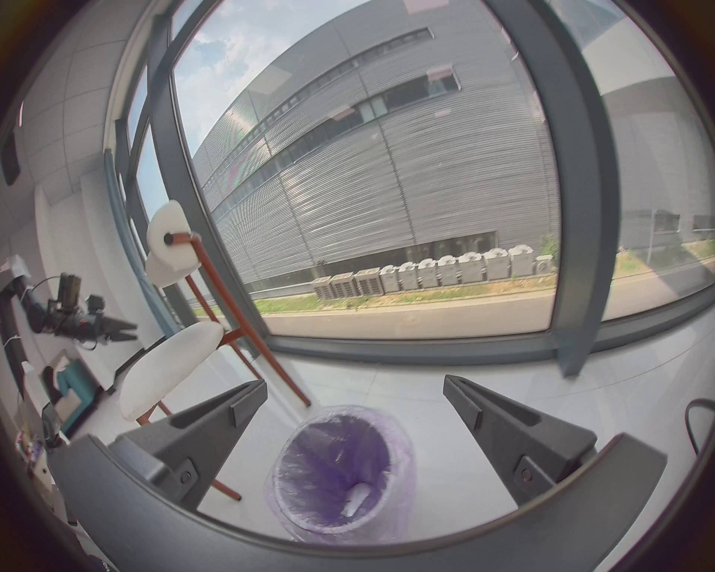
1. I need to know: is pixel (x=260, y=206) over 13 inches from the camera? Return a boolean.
True
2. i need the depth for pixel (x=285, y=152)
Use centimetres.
~56.2 centimetres.
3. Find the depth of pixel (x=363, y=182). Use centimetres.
~52.0 centimetres.
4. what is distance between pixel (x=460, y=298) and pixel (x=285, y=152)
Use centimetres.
~76.5 centimetres.
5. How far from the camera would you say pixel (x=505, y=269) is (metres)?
~0.475 metres.
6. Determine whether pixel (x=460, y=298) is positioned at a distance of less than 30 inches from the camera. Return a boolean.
True
